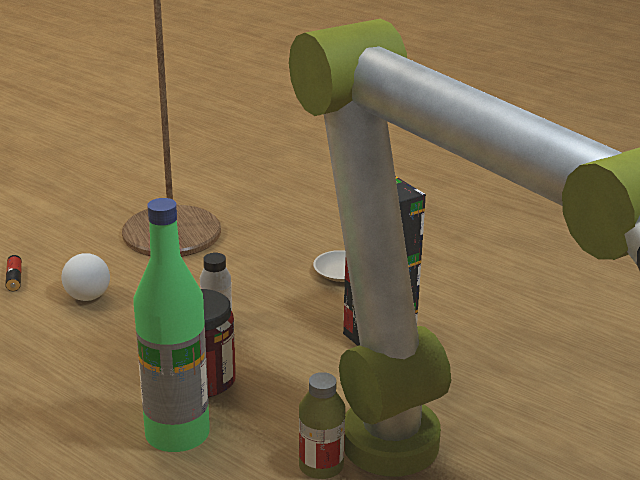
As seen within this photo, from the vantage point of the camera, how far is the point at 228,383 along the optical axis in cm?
131.3

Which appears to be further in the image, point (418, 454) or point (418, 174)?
point (418, 174)

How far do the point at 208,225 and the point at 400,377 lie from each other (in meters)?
0.616

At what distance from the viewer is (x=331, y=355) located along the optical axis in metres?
1.391

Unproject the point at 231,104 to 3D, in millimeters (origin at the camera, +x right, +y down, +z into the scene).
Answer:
(-179, -274, 2149)

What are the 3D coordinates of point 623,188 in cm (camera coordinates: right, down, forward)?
(25.0, -4.2, 87.3)

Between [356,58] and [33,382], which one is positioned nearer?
[356,58]

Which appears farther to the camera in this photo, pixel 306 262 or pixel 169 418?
pixel 306 262

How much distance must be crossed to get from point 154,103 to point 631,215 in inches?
56.25

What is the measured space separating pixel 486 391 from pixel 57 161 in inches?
37.37

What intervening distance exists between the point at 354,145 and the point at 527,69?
135.5 centimetres

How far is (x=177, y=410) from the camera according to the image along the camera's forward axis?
1.192 meters

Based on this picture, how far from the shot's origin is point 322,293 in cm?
152.4

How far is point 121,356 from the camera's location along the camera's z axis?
1.383 meters

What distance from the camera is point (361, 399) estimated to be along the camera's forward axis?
116.6 cm

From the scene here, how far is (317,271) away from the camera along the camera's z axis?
5.068 feet

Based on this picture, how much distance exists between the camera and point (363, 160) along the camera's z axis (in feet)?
3.594
